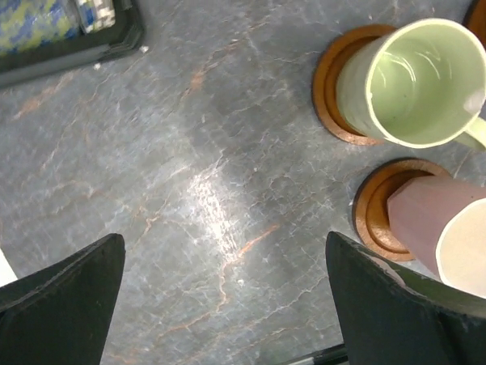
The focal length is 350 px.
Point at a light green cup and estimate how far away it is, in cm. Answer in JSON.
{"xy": [414, 78], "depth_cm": 31.8}
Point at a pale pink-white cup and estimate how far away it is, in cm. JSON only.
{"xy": [473, 231], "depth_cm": 28.0}
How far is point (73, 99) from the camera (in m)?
0.340
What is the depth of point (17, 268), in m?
0.384
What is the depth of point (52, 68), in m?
0.298
